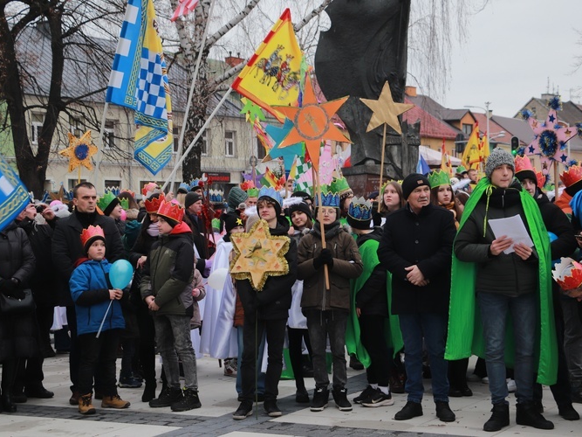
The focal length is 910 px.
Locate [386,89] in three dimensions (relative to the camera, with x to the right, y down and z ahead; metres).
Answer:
(1.16, -1.56, 10.99)

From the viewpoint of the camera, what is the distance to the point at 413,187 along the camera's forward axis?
7262 millimetres

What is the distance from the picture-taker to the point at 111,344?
818 centimetres

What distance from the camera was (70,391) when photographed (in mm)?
9172

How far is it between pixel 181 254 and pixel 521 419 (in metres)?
3.14

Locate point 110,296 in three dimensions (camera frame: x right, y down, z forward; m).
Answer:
(-1.58, 0.68, 7.94)

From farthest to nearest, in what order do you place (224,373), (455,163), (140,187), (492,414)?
(140,187) → (455,163) → (224,373) → (492,414)

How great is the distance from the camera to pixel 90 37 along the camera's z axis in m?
22.7

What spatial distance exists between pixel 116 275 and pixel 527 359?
3514mm

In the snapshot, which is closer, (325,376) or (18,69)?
(325,376)

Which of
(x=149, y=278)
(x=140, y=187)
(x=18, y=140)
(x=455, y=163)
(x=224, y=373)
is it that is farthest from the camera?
(x=140, y=187)

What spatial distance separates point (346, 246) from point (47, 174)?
125 ft

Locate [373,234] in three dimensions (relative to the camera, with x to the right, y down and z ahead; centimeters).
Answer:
(75, 15, 822)

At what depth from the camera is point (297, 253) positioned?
7890 millimetres

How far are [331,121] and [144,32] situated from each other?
3.52m

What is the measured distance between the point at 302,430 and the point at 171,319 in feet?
5.61

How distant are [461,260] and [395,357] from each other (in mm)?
1876

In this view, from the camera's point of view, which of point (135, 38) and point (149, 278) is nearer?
point (149, 278)

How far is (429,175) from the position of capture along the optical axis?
9175mm

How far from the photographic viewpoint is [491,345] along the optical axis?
6807 mm

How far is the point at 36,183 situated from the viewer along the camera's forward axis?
23.4 m

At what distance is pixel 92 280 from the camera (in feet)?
26.3

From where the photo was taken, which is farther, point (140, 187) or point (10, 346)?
point (140, 187)
